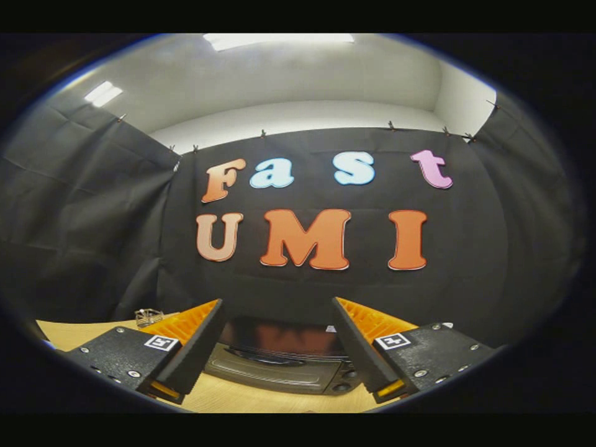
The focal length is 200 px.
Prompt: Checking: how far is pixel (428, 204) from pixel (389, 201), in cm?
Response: 18.2

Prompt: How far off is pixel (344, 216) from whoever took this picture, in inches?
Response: 30.6

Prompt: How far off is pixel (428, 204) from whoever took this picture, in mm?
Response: 710

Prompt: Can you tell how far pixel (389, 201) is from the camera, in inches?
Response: 29.7

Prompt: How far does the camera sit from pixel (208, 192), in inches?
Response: 38.7

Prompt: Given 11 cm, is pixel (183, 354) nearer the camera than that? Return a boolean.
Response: True

